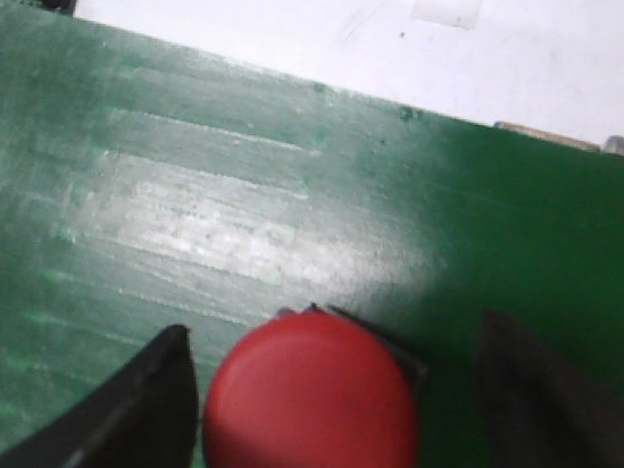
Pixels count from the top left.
From the red button at column 310, row 406, how far is point column 84, row 336?
A. 38.7 cm
B. 21.4 cm
C. 11.8 cm
=> C
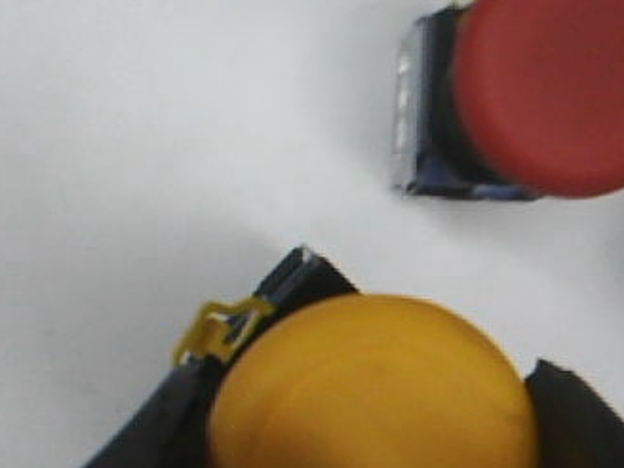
From point column 111, row 408, how far is the loose red buttons at column 575, row 65?
A. 12.5 cm
B. 23.6 cm
=> A
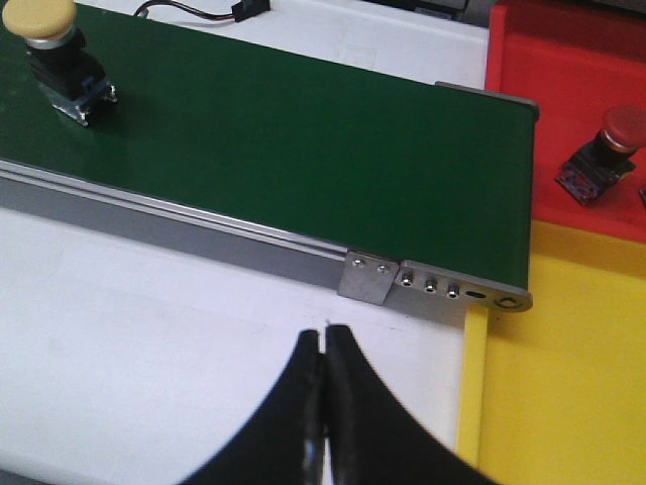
From point column 266, row 410, how far is the red tray at column 559, row 71?
A. 50.9 cm
B. 221.9 cm
C. 106.3 cm
=> A
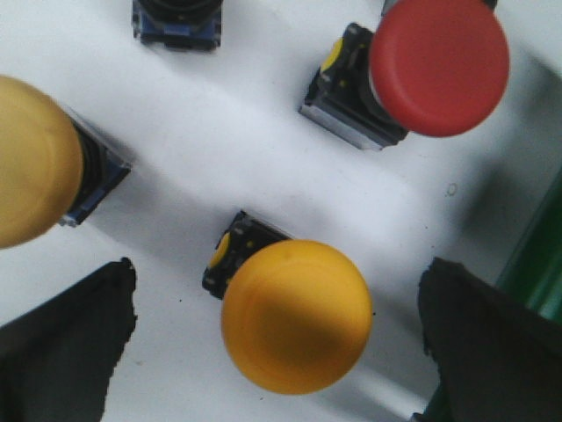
From the yellow button at column 296, row 315, how far is the red button at column 438, row 66?
A. 10.4 cm
B. 7.2 cm
=> B
